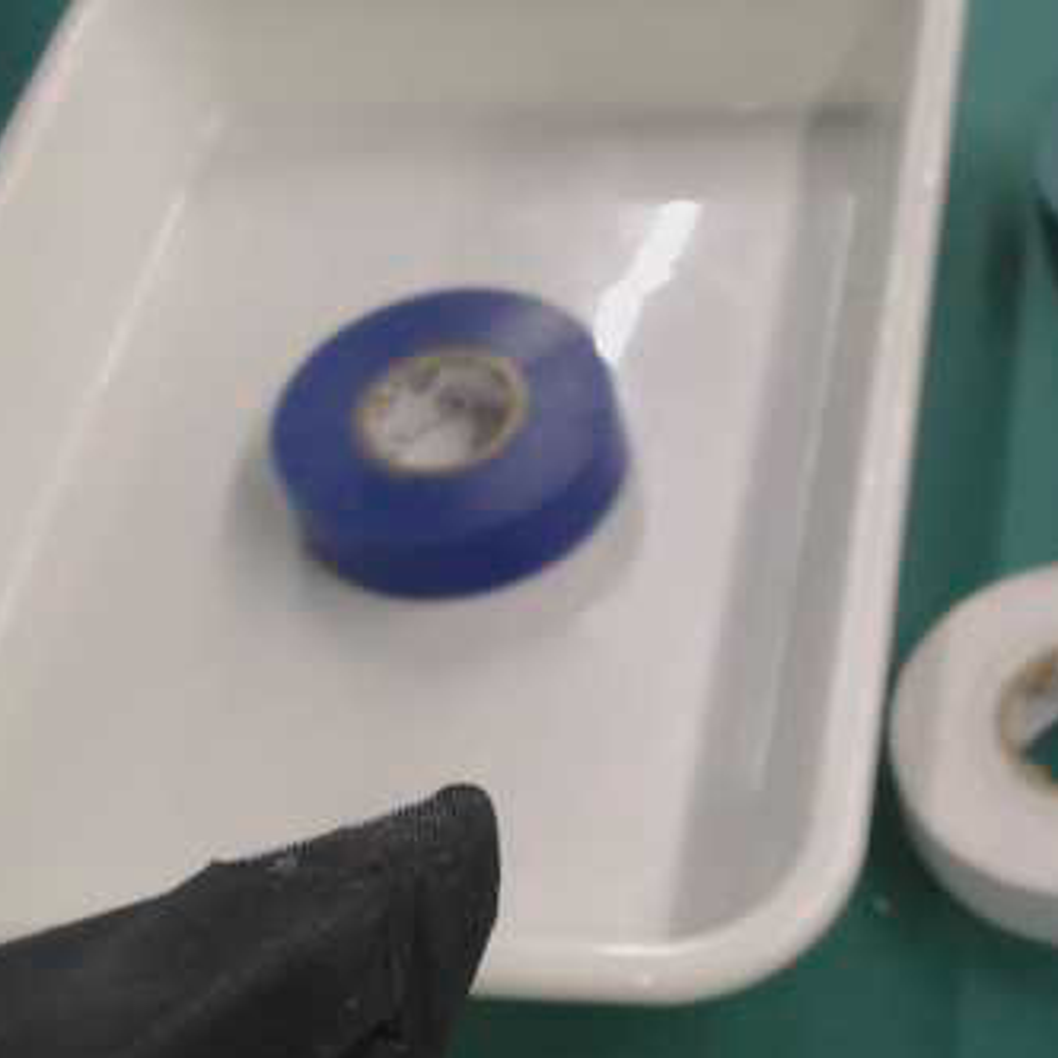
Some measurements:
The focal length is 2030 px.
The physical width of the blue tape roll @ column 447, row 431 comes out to 7.1 cm.
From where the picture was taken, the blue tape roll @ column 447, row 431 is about 44.7 cm away.
